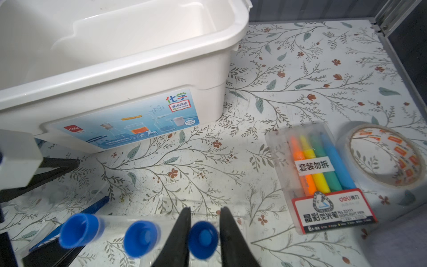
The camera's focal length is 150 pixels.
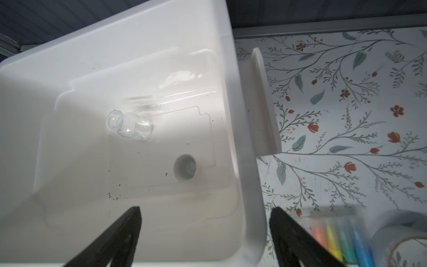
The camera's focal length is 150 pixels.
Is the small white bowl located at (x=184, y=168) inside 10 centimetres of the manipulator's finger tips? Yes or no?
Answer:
no
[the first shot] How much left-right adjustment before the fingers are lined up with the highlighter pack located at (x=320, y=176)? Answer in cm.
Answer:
16.6 centimetres right
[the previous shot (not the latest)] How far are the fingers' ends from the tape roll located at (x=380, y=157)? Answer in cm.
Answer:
30.1 centimetres
